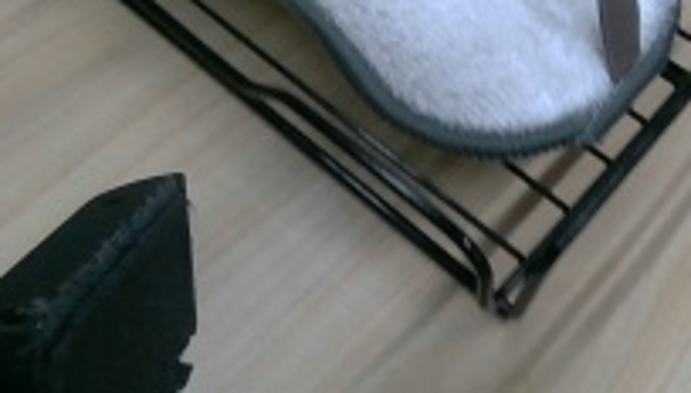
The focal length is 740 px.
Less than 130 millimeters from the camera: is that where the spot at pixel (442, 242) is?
No
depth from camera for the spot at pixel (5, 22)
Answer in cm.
Approximately 24.5 centimeters
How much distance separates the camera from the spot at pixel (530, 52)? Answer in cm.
Approximately 17.3 centimeters
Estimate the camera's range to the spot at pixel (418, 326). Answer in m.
Approximately 0.192 meters
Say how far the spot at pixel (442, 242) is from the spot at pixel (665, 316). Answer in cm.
Approximately 6.3 centimeters
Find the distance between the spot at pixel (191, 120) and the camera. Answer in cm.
Approximately 22.5 centimeters
